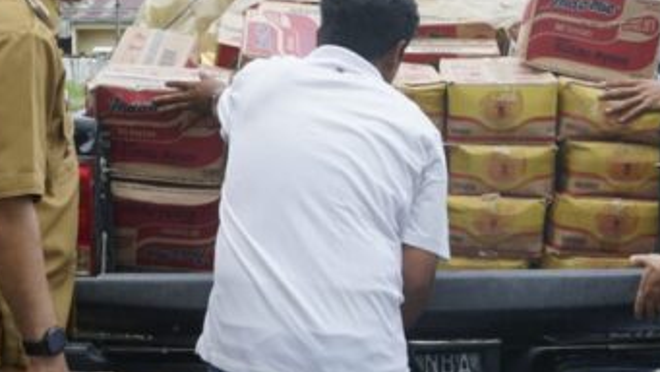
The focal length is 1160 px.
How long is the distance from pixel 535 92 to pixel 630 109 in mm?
258

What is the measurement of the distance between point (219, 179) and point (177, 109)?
0.75 ft

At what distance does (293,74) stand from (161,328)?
971 mm

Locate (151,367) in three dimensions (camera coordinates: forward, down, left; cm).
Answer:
(314, 48, 48)

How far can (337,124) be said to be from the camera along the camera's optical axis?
2.37m

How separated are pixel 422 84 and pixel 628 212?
665mm

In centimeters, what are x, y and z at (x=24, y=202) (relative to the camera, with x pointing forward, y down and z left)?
(236, 3, 62)

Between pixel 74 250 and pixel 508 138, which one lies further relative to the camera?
pixel 508 138

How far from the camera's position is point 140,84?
3151 mm

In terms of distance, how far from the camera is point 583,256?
3251 mm

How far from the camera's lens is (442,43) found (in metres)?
3.90

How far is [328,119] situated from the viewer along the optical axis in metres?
2.38

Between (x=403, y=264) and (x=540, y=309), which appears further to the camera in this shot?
(x=540, y=309)

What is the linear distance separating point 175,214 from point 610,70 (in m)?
1.31

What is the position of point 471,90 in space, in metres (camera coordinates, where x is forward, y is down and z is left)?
(3.23, -0.27, -0.39)

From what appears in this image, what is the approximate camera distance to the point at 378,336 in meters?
2.35

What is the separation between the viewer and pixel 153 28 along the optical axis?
4.05 m

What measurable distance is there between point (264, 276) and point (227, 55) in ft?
4.51

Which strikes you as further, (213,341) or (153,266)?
(153,266)

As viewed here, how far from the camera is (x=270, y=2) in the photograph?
149 inches

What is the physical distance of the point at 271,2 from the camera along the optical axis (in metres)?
3.78
